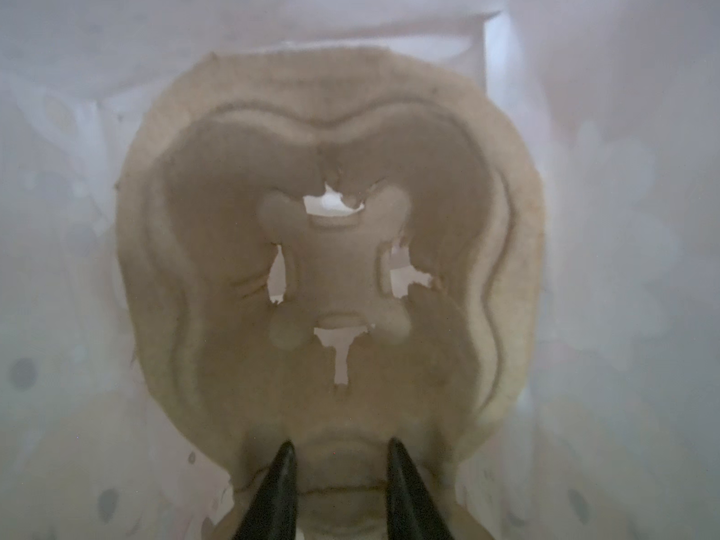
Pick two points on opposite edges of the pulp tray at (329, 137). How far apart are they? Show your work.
True span ≈ 11.0 cm
Edges: (125, 293), (538, 293)
Span in pixels = 538 - 125 = 413 px
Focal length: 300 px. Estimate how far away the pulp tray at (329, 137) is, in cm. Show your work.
Distance from the camera = focal length × true span / span in pixels = 300 × 11.0 / 413 = 8.0 cm
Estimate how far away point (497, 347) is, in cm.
8.7
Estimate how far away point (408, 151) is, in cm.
8.8
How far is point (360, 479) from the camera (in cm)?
10.2
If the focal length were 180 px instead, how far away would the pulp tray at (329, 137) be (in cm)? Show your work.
Distance from the camera = focal length × true span / span in pixels = 180 × 11.0 / 413 = 4.8 cm
